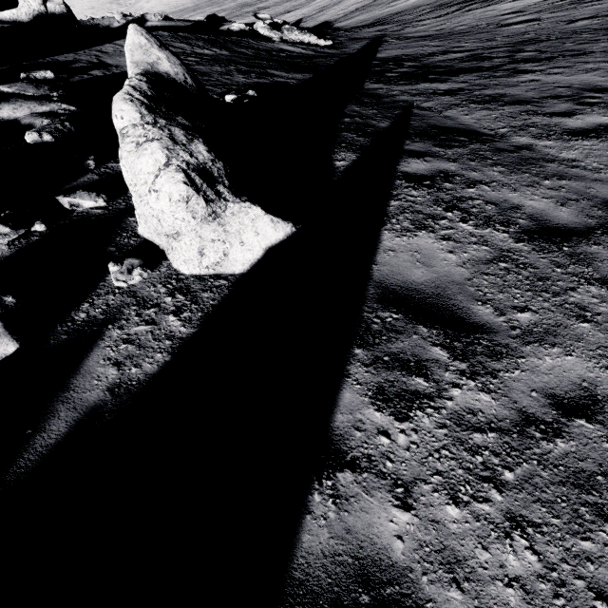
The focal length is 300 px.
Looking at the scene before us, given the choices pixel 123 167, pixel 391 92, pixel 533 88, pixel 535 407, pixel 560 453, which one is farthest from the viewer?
pixel 391 92

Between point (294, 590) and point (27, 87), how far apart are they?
11.4 metres

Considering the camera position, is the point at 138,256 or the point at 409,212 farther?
the point at 409,212

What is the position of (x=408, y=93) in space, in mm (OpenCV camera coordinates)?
(3221, -6457, 9328)

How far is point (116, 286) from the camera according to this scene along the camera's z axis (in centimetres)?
370

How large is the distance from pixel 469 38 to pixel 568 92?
8.95 meters

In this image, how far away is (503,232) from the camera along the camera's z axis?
172 inches

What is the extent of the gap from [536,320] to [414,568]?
2.72 metres

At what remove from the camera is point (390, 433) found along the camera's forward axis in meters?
2.64

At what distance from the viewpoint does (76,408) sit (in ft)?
8.99

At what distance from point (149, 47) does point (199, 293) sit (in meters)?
3.18

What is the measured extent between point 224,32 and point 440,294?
24411mm

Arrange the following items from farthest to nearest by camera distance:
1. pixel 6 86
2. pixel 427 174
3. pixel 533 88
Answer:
pixel 533 88, pixel 6 86, pixel 427 174

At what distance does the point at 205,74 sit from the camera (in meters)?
11.0

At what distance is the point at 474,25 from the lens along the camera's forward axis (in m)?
16.7

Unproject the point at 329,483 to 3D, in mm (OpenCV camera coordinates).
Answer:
(199, 1419, 2408)

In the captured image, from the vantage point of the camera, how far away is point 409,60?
12859 millimetres

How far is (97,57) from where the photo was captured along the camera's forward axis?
38.8 feet

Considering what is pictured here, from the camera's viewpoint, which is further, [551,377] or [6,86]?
[6,86]

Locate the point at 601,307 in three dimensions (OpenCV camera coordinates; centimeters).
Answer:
(333, 4, 340)

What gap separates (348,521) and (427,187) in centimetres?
497

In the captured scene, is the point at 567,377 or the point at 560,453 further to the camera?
the point at 567,377

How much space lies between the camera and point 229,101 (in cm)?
874
